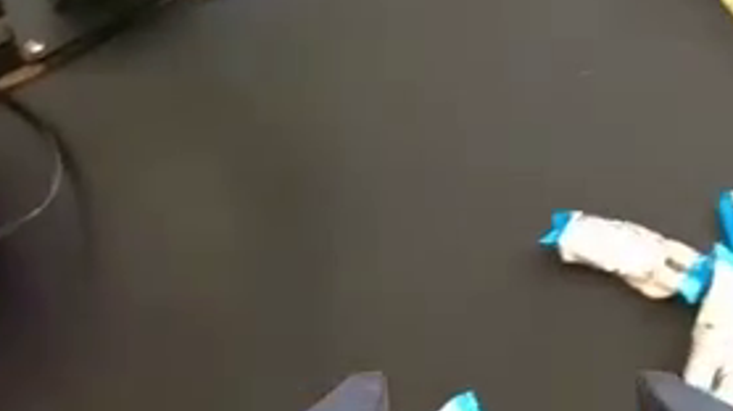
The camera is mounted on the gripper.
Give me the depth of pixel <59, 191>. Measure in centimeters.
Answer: 56.7 centimeters.
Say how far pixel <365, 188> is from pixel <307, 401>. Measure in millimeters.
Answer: Roughly 133 millimeters in a straight line.
